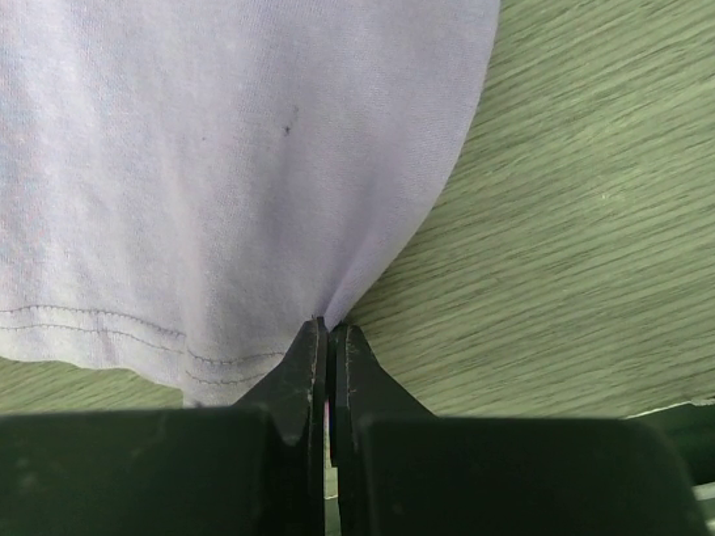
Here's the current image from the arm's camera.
Query: I want to know how far the point at <236, 357> is from the camera. (Unit: metres) Leave out the unit.
Result: 0.157
Query: Estimate the camera's range to the point at <542, 222>. (Unit: metres) Leave out the unit.
Result: 0.133
Query: What distance is the point at <538, 401> from the camera at (metres)? Leave out the unit.
Result: 0.148
Query: Tell me the distance from the viewpoint to the point at <527, 361>. (Unit: metres) Leave out the unit.
Result: 0.145
Query: Report the depth value at the point at <698, 346>. (Unit: metres) Leave out the unit.
Result: 0.137
Query: Say the depth of the point at <483, 271>. (Unit: metres) Leave out the unit.
Result: 0.139
